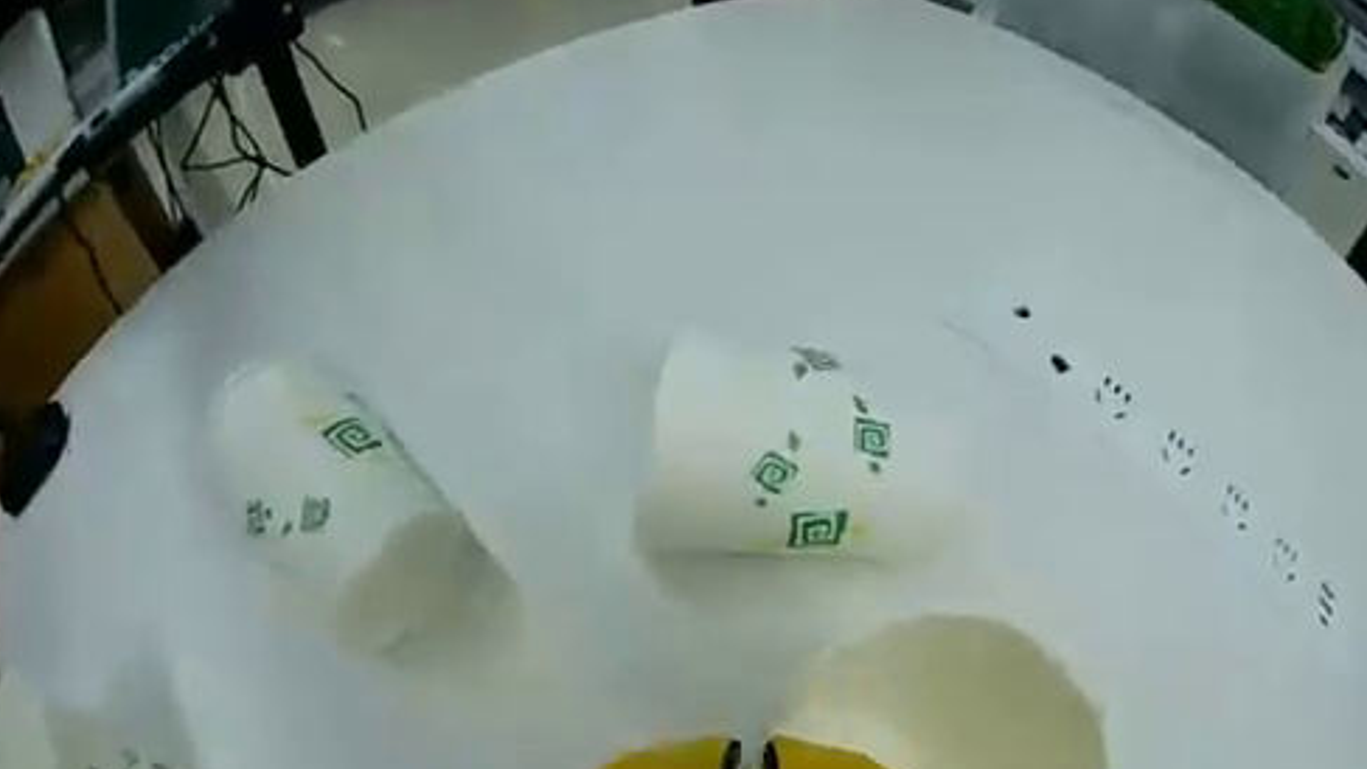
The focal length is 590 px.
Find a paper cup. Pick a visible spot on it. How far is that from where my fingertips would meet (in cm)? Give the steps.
Where the fingertips would meet: pixel (791, 690), depth ≈ 12.8 cm
Paper cup: pixel (781, 453), depth ≈ 14.9 cm
Ahead = object depth - fingertip depth = 14.9 - 12.8 = 2.1 cm
Right of the fingertips ≈ -0.1 cm
Down from the fingertips ≈ -5.4 cm
Straight-line distance = sqrt(ahead^2 + right^2 + down^2) = sqrt(2.1^2 + (-0.1)^2 + (-5.4)^2) = 5.8 cm
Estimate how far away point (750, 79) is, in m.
0.404
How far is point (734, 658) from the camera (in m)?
0.177
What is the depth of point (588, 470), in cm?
20.9
